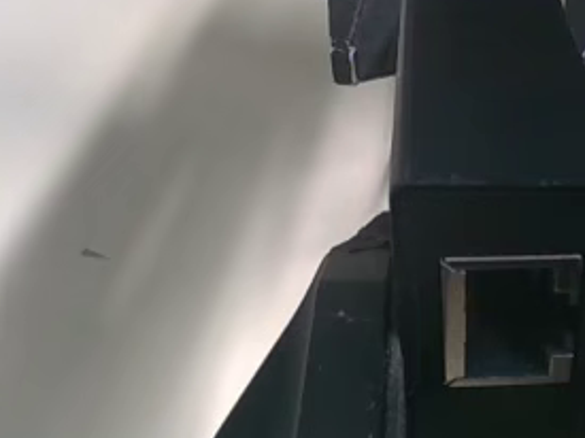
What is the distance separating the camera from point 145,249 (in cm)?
24.4

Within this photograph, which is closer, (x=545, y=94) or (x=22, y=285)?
(x=545, y=94)

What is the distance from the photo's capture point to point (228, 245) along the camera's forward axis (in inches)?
10.29

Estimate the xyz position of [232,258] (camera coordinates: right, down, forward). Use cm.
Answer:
(-1.7, 1.2, 25.9)

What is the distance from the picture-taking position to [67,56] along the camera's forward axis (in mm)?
282

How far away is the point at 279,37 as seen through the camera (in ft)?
1.175

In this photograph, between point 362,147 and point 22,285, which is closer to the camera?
point 22,285

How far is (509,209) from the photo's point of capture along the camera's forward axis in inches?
2.70

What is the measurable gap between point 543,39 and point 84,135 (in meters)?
0.191

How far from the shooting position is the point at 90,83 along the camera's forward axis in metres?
0.278

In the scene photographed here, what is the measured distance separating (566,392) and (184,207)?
0.198m

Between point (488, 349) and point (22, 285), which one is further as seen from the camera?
point (22, 285)

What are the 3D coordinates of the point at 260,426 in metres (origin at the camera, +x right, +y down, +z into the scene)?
(-0.002, 0.016, 0.066)

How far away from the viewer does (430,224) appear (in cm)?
7.0

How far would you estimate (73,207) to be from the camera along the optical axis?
0.241 meters

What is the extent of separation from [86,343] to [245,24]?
178 mm

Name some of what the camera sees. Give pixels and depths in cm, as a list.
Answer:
- box (507, 152): 7.2 cm
